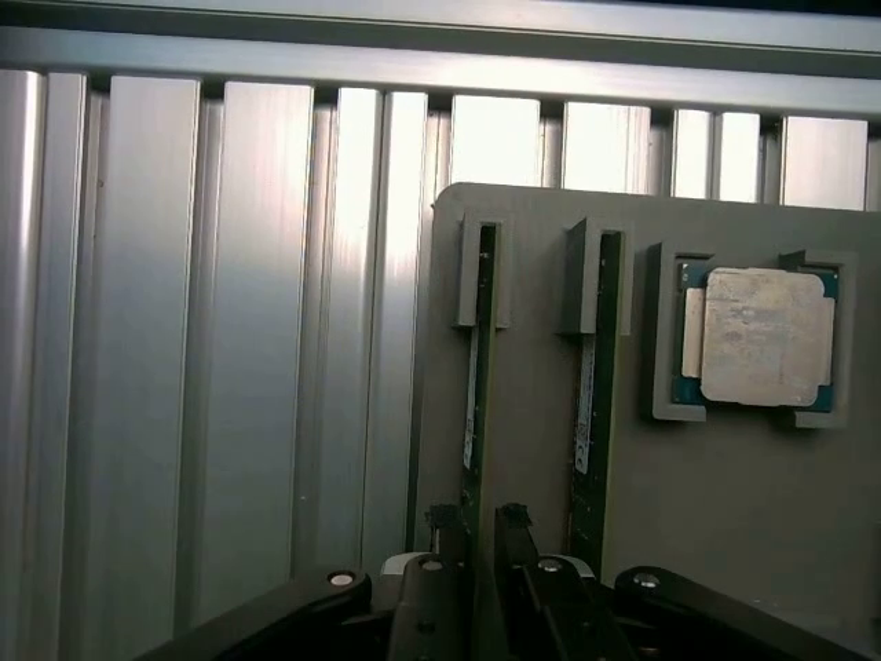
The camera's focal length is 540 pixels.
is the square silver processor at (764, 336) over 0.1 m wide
no

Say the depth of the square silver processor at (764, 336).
17.1 cm

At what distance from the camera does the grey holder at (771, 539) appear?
18.4 cm

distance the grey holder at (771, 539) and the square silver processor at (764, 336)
7.2 cm

